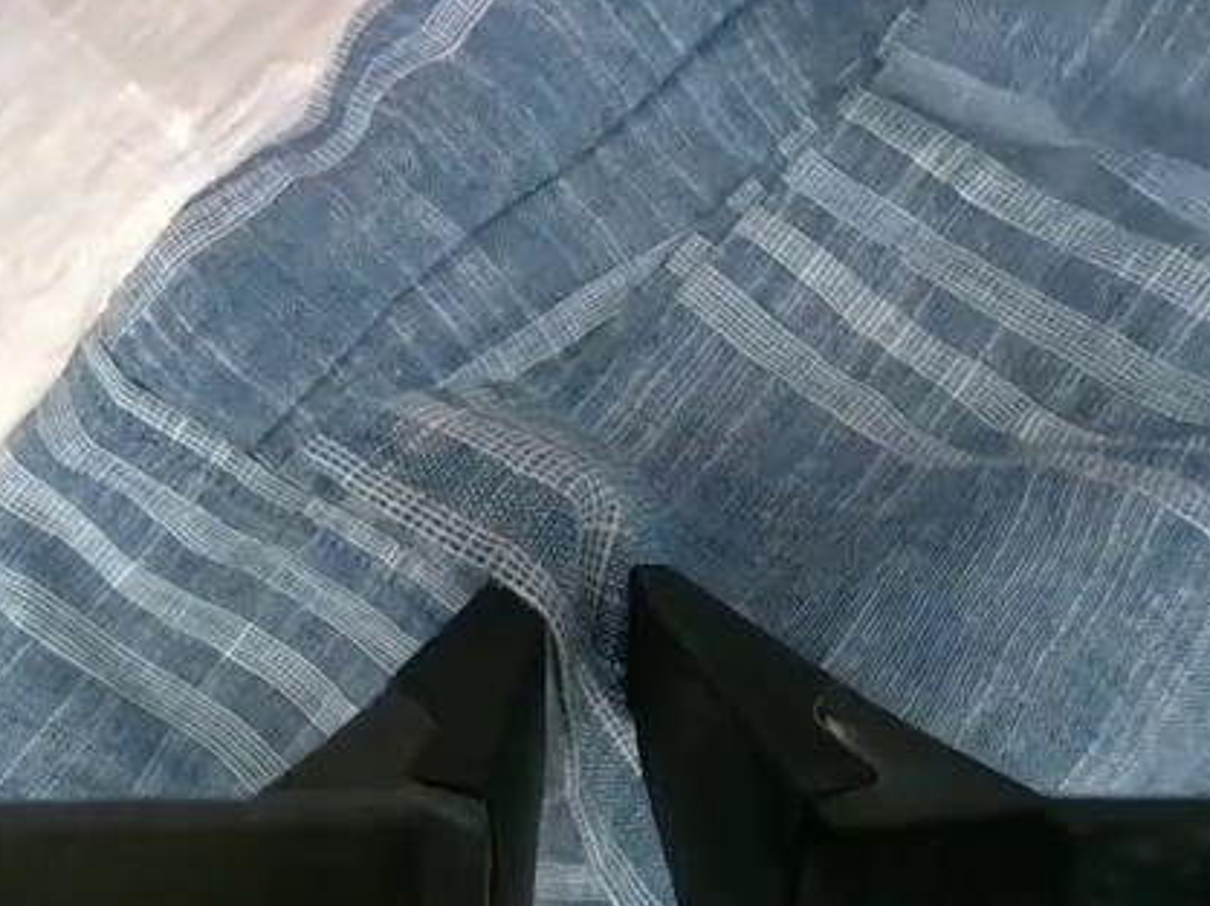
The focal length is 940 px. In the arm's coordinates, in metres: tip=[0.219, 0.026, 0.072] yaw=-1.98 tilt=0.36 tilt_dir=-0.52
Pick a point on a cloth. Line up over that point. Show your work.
Cloth: pixel (800, 256)
Spot straight below the gripper: (534, 550)
Gap right in the picture: about 0.044 m
Gap up in the picture: about 0.053 m
Picture right, in the arm's axes = (cos(yaw), sin(yaw)) = (cos(-1.98), sin(-1.98)) = (-0.398, -0.917)
Picture up, in the arm's axes = (-sin(yaw), cos(yaw)) = (0.917, -0.398)
Move = gap right * picture right + gap up * picture up = 0.044 * (-0.398, -0.917) + 0.053 * (0.917, -0.398) = (0.031, -0.061) m
New position = tip + move = (0.219, 0.026) + (0.031, -0.061) = (0.250, -0.035) m
Length of the move = sqrt(0.031^2 + (-0.061)^2) = 0.068 m
Lined up before the move (within 0.02 m)? 0.068 >= 0.02, so no
